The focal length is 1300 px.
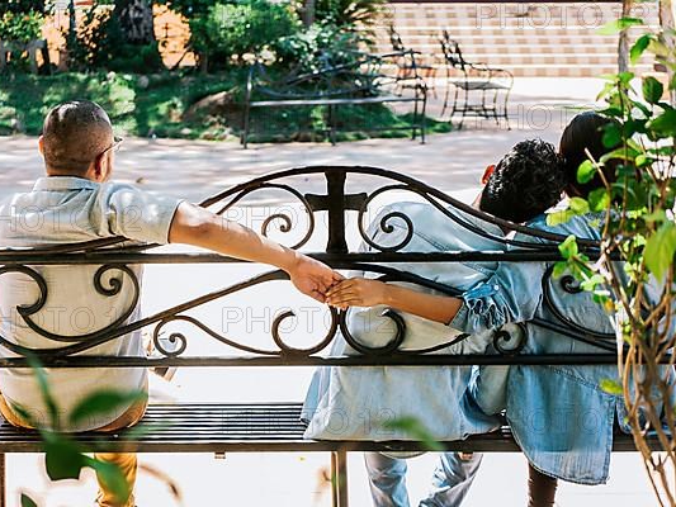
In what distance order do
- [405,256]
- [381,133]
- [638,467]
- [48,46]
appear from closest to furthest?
1. [405,256]
2. [638,467]
3. [381,133]
4. [48,46]

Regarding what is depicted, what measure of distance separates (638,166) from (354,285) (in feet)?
2.58

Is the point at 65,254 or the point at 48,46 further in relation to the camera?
the point at 48,46

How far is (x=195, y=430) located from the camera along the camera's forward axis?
2709 millimetres

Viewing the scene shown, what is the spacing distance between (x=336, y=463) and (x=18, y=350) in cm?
67

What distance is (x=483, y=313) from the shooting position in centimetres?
241

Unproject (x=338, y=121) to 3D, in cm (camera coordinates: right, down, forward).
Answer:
(0, -140, 1375)

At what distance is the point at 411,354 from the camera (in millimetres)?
2540

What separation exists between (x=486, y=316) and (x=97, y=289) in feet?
2.42

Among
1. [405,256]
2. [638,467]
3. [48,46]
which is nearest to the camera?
[405,256]

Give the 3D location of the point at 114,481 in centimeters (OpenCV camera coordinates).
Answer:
(-15, 16, 90)

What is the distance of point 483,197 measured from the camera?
2580mm

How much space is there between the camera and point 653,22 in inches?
777

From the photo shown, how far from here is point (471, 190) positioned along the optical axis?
9.74 metres

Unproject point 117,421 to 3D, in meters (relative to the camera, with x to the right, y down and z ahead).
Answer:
(-0.45, 0.34, 2.65)

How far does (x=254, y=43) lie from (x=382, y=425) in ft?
43.0

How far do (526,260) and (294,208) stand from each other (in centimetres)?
623

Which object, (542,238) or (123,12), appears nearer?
(542,238)

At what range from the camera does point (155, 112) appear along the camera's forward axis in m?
14.3

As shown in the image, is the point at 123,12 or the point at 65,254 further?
the point at 123,12

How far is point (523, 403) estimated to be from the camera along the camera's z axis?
2593 mm

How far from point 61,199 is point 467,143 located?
410 inches

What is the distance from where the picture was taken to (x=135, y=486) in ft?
10.7
